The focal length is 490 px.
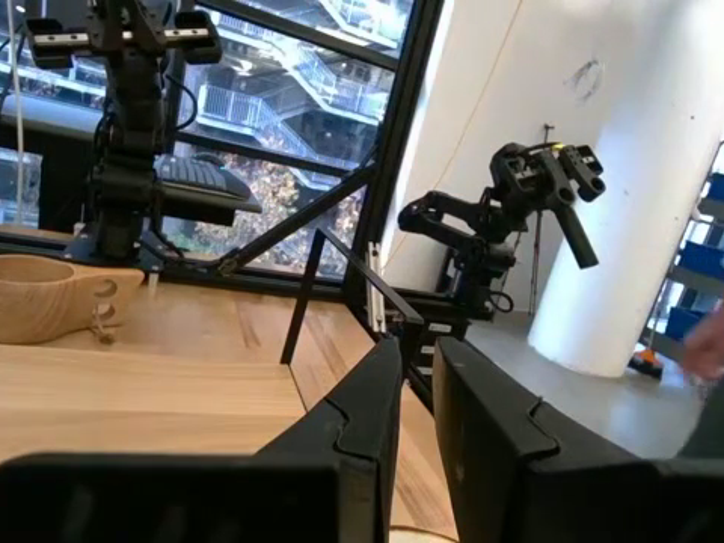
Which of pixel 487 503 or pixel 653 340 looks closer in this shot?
pixel 487 503

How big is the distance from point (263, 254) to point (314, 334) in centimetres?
24.3

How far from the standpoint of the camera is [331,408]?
7.2cm

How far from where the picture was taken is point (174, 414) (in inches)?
13.58

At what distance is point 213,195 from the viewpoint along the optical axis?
1091mm

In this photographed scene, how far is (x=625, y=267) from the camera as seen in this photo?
3252 millimetres

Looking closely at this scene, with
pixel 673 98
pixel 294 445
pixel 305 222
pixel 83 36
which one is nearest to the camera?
pixel 294 445

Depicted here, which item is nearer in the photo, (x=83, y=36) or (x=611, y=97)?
(x=83, y=36)

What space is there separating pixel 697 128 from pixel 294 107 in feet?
8.399

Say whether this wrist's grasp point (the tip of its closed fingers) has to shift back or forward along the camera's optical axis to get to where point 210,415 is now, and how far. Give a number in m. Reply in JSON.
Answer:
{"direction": "forward", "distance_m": 0.247}

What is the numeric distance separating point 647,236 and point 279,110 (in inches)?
99.17

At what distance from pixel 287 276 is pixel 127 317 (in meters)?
0.279

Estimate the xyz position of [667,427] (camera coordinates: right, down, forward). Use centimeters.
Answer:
(178.0, 91.0, 277.0)

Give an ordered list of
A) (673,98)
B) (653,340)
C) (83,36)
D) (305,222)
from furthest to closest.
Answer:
(653,340), (673,98), (305,222), (83,36)

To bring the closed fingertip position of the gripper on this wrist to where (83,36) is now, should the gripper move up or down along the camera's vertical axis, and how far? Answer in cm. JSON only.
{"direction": "up", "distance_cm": 25.9}

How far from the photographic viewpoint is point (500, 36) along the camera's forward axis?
3.348 meters

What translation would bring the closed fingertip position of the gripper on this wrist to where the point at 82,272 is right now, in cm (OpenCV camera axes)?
(-29.6, -1.9, 39.0)

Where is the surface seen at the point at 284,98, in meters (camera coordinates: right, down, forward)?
(-0.447, -0.995, 2.828)

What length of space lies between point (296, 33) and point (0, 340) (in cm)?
267.8

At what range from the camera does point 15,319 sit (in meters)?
0.450

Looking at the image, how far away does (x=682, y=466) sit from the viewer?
0.034 m

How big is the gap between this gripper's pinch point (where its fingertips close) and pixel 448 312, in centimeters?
83.8

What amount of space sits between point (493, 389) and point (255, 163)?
294.9cm

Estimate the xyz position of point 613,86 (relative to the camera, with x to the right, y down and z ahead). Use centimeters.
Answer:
(171.8, -126.4, 328.5)

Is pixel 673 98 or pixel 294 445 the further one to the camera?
pixel 673 98

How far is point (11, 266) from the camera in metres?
0.496

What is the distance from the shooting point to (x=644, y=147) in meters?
3.135
